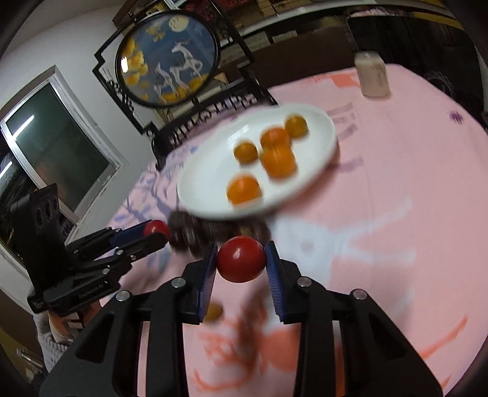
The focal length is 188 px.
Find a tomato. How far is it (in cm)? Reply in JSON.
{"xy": [240, 259], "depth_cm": 10.6}
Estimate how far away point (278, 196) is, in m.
0.18
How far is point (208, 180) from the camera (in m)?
0.31
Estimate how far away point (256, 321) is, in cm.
13.8
